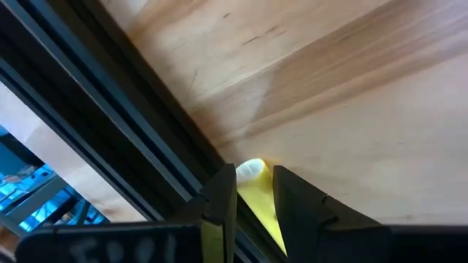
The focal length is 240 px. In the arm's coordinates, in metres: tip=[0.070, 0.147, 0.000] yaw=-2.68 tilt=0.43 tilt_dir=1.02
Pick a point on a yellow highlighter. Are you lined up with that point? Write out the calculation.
Yellow highlighter: pixel (254, 177)
Going straight down, the gripper lands at: (258, 172)
Error right in the picture ≈ -0.002 m
Error up in the picture ≈ -0.004 m
Picture right, in the arm's axes = (cos(yaw), sin(yaw)) = (cos(-2.68), sin(-2.68)) = (-0.895, -0.445)
Picture up, in the arm's axes = (-sin(yaw), cos(yaw)) = (0.445, -0.895)
Move = error right · picture right + error up · picture up = -0.002 · (-0.895, -0.445) + (-0.004) · (0.445, -0.895) = (0.000, 0.004) m
Goal = tip + move = (0.070, 0.147) + (0.000, 0.004) = (0.070, 0.151) m
Length of the move = √(0.000² + 0.004²) = 0.004 m
Lined up (within 0.02 m)? 0.004 < 0.02, so yes
